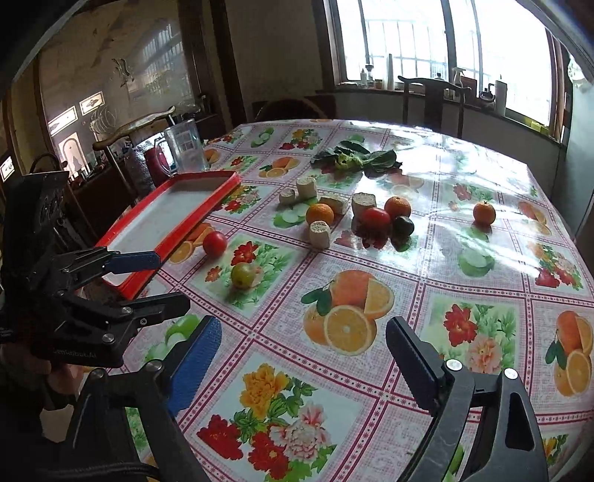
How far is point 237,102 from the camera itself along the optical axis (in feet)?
5.182

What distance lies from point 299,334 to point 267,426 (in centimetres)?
8.4

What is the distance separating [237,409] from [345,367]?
9.3cm

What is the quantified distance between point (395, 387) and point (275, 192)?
0.332 m

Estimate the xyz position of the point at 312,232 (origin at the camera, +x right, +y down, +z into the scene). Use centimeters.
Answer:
(1.0, -2.5, 24.9)

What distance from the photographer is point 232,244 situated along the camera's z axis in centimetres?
28.9

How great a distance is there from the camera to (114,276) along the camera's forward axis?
272mm

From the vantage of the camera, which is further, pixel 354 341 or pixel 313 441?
pixel 354 341

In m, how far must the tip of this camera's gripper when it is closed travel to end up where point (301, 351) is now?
0.064

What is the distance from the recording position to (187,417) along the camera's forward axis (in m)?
0.136

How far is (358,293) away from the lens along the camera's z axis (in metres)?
0.211

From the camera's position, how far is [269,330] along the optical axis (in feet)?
0.640

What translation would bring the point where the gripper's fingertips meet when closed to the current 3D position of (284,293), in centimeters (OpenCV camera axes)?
(-1.9, 0.1, 9.4)

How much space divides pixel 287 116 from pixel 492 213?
183.7 centimetres

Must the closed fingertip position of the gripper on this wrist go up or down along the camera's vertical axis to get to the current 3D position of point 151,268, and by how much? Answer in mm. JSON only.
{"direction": "up", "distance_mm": 23}

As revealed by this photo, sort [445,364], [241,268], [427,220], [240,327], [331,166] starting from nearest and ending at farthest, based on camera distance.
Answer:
[445,364], [240,327], [241,268], [427,220], [331,166]

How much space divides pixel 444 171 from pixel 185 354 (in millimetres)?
444

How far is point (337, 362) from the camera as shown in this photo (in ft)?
0.546

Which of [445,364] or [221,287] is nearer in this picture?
[445,364]

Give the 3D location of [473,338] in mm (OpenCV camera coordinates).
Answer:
(147, 72, 147)

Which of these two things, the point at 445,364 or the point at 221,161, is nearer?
the point at 445,364

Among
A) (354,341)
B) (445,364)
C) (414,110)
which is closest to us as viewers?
(445,364)

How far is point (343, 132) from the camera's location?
1.581 ft

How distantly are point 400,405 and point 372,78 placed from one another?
179.9cm

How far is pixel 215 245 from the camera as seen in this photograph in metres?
0.261

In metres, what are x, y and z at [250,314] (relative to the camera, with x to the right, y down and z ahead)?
(-0.050, 0.057, 0.209)

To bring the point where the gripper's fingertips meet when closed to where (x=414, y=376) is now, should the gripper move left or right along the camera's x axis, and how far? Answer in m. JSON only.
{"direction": "right", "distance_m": 0.044}
